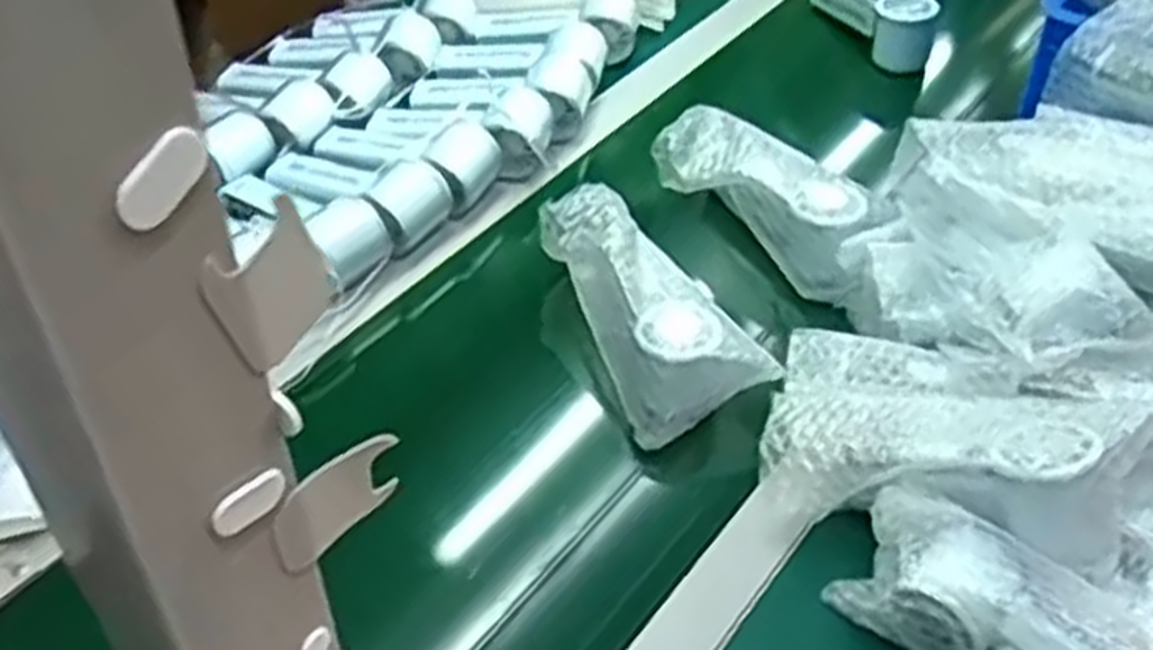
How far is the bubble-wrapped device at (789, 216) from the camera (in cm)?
88.0
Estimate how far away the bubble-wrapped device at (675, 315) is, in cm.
78.2
